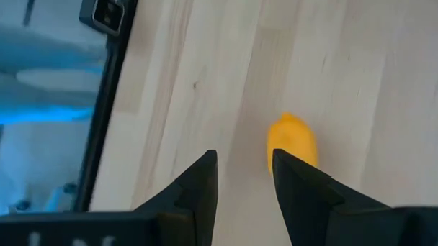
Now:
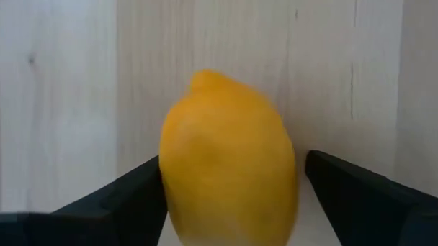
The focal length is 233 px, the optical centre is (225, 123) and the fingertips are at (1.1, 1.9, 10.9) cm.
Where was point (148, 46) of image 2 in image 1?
[261, 94]
